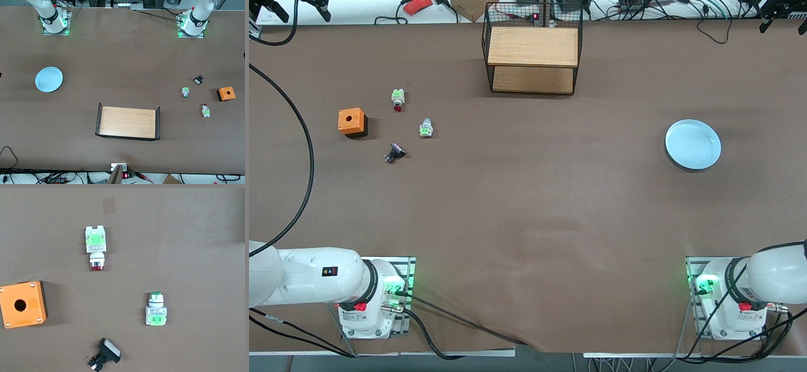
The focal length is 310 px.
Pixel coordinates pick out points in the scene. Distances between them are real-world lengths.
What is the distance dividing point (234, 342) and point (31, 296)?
414mm

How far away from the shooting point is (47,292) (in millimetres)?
611

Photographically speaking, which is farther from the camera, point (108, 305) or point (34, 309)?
point (108, 305)

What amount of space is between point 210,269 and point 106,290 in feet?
0.687

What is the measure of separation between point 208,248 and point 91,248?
0.757 ft

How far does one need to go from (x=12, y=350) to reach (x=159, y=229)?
381 mm

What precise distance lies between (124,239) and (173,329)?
20.3 centimetres

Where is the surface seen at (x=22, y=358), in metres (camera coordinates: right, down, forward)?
(-0.205, 0.161, 0.613)

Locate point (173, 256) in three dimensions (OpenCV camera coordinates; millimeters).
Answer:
(98, -45, 626)

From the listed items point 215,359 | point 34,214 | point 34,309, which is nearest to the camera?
point 34,309

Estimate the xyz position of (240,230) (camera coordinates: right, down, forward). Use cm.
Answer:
(23.0, -9.4, 63.3)

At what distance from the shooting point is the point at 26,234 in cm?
60.3

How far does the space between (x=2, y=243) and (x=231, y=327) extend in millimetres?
485

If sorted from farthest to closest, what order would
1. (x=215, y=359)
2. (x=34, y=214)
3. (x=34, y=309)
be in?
(x=215, y=359), (x=34, y=214), (x=34, y=309)

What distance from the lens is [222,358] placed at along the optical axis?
642mm

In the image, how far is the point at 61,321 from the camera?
615 millimetres

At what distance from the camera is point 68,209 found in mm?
607

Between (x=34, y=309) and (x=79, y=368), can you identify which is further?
(x=79, y=368)

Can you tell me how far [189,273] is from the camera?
629mm

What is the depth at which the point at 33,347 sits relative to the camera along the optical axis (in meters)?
0.613

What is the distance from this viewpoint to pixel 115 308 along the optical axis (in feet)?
2.040

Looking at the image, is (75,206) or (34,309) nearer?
(34,309)

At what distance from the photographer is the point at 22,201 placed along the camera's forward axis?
1.966 ft
